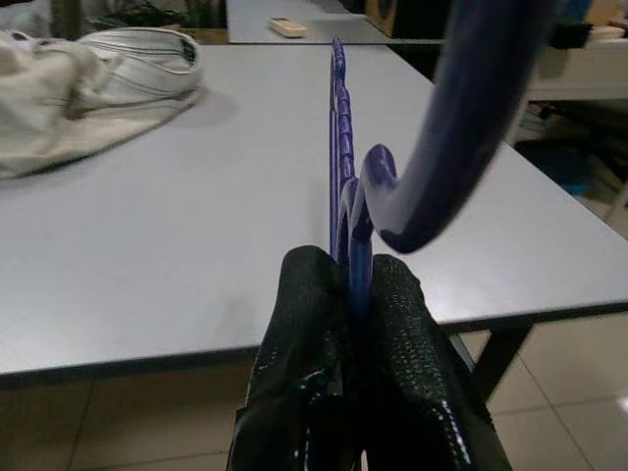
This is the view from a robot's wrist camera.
farther of the point at (134,92) and the point at (77,252): point at (134,92)
estimated depth of the point at (444,214) (millimetres): 54
the point at (141,330) distance from lens (millimetres): 241
deeper of the point at (52,46) and the point at (121,341): point at (52,46)
the point at (141,330) / the point at (77,252) distance (millimetres): 93
the point at (133,127) depth value (millimetres): 434
